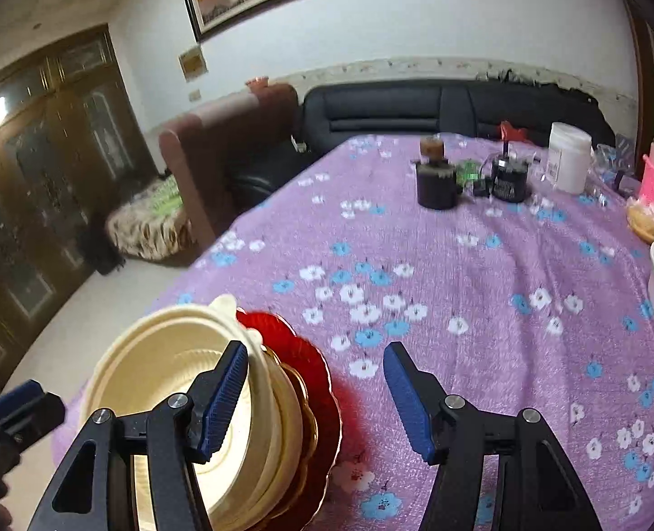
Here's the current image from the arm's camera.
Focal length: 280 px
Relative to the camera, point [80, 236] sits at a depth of 194.6 centimeters.
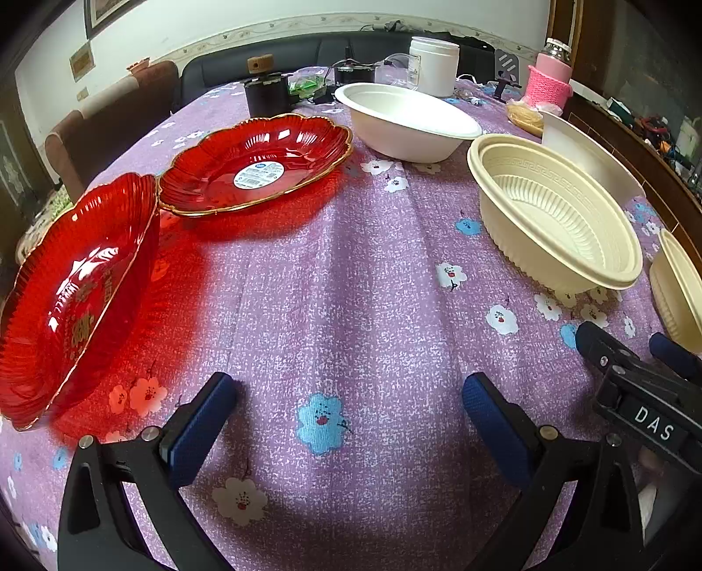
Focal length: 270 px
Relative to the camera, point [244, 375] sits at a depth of 11.1 centimeters.
